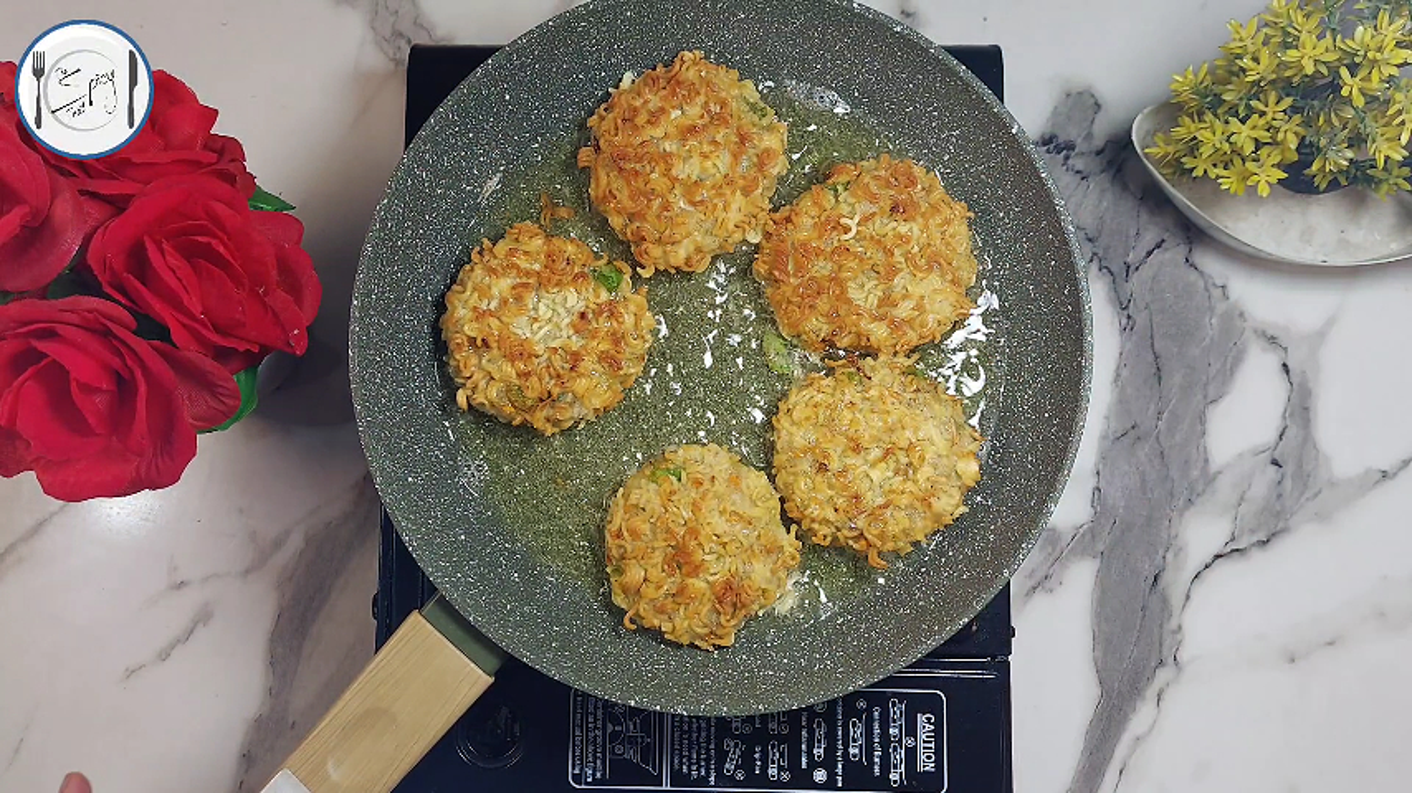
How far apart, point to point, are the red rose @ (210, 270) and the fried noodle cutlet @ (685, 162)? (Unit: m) 0.20
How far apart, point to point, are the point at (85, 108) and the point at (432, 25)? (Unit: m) 0.22
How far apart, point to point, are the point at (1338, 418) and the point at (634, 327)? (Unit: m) 0.32
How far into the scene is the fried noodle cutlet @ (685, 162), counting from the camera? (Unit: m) 0.58
